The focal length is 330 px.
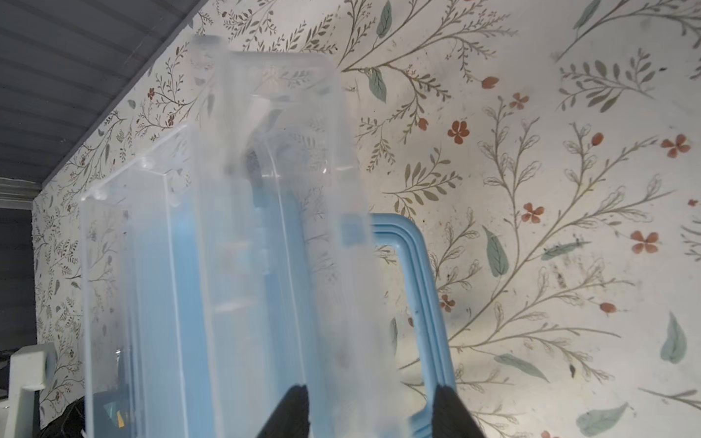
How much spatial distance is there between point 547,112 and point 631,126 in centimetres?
4.9

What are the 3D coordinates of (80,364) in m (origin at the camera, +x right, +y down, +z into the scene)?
(-0.456, 0.232, 0.597)

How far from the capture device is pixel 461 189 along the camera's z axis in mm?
249

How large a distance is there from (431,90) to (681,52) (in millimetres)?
155

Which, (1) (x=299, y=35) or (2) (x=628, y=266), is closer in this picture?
(2) (x=628, y=266)

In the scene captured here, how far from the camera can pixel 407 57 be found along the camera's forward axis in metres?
0.282

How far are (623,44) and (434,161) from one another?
0.137m

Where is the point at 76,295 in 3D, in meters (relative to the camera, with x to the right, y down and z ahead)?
(-0.485, 0.128, 0.625)

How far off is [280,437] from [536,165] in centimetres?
22.0

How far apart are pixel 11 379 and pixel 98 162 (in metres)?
0.429

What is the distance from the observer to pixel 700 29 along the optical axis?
17.6cm

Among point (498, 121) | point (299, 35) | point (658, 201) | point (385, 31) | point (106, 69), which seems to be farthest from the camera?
point (106, 69)

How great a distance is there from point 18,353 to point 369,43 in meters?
0.380

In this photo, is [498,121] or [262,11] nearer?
[498,121]

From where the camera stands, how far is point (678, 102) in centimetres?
18.0

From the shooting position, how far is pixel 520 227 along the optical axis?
0.225m

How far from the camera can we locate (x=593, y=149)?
0.664 ft

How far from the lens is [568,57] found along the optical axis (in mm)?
213

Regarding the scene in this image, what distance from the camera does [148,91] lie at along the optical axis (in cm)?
52.9

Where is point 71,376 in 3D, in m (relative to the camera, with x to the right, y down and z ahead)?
(-0.486, 0.258, 0.616)

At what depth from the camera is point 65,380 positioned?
0.627 meters

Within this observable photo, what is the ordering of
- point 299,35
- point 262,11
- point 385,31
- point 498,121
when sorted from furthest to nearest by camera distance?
point 262,11 → point 299,35 → point 385,31 → point 498,121

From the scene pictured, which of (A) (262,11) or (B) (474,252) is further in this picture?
(A) (262,11)
